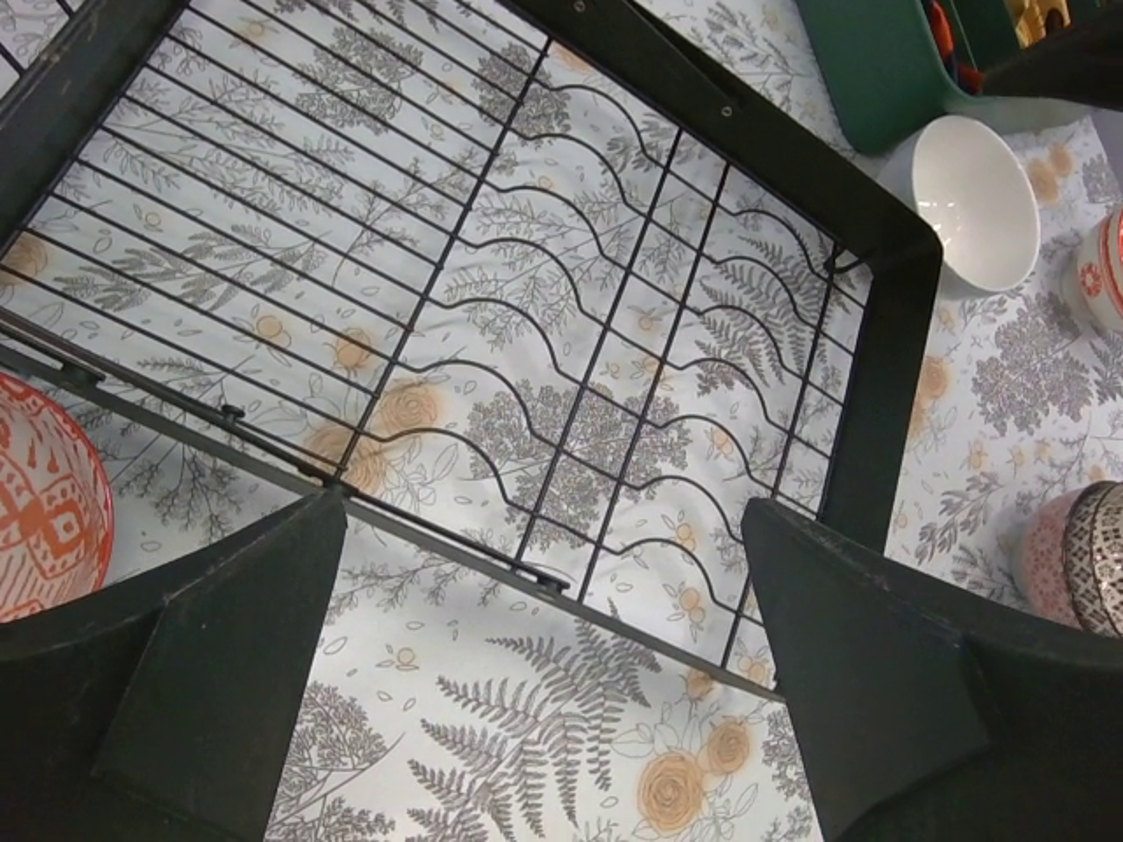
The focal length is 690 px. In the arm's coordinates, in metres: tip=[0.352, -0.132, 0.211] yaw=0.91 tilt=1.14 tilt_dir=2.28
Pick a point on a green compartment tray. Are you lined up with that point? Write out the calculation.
Green compartment tray: at (890, 86)
Going straight down, the gripper lands at: (383, 548)
Error right in the picture: about 0.292 m
Error up in the picture: about 0.295 m
Picture right, in the arm's axes = (cos(yaw), sin(yaw)) = (cos(0.91), sin(0.91)) = (0.614, 0.790)
Picture up, in the arm's axes = (-sin(yaw), cos(yaw)) = (-0.790, 0.614)
Move = error right * picture right + error up * picture up = 0.292 * (0.614, 0.790) + 0.295 * (-0.790, 0.614) = (-0.054, 0.412) m
New position = tip + move = (0.352, -0.132) + (-0.054, 0.412) = (0.298, 0.280) m
Distance to move = sqrt((-0.054)^2 + 0.412^2) = 0.416 m
Lined up (within 0.02 m)? 0.416 >= 0.02, so no
